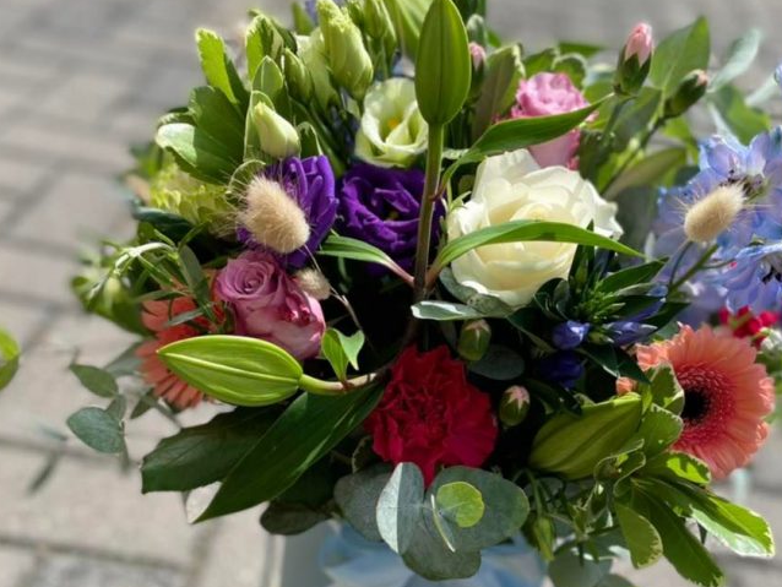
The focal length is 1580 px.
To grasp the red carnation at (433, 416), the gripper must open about 0.057 m.
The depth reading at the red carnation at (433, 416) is 0.690 m.
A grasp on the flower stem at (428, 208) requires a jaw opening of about 0.006 m.
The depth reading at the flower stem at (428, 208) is 0.661 m.
